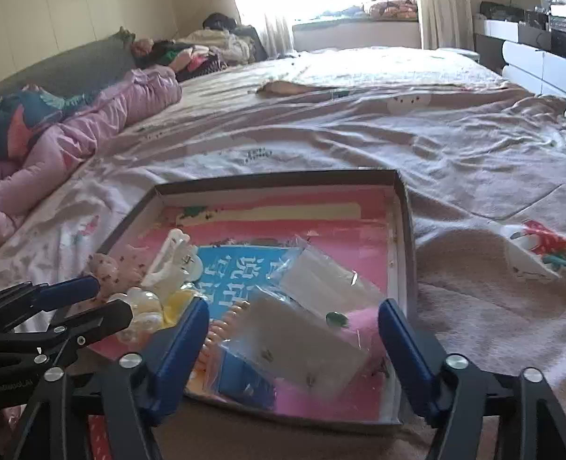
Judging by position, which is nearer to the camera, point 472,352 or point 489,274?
point 472,352

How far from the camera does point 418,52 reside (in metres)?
1.10

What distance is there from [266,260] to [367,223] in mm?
101

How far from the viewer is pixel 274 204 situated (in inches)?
12.36

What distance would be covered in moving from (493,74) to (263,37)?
2159 millimetres

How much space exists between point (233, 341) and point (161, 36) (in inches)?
119.30

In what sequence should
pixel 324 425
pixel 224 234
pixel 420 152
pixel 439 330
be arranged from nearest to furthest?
pixel 324 425, pixel 439 330, pixel 224 234, pixel 420 152

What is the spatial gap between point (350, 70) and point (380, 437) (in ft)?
3.33

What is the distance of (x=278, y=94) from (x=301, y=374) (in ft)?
2.53

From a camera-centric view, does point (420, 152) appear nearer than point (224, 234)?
No

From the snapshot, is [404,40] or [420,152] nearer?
[420,152]

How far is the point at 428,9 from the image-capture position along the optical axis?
1.66 metres

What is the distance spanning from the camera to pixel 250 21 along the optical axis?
2.17 meters

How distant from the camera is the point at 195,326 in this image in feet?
0.33

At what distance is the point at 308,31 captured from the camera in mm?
2238

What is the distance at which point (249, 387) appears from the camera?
13.5cm

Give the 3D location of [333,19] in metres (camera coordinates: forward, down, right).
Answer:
(2.110, -1.942, 0.448)

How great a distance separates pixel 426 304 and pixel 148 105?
3.922ft

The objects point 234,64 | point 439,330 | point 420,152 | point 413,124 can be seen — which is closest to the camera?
point 439,330

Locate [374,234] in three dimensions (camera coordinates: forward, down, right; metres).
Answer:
(0.250, 0.004, 0.082)

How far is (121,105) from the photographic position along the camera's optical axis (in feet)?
3.02

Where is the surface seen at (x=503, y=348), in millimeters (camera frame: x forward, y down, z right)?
(135, 77, 142)

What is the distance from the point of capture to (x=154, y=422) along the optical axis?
5.9cm
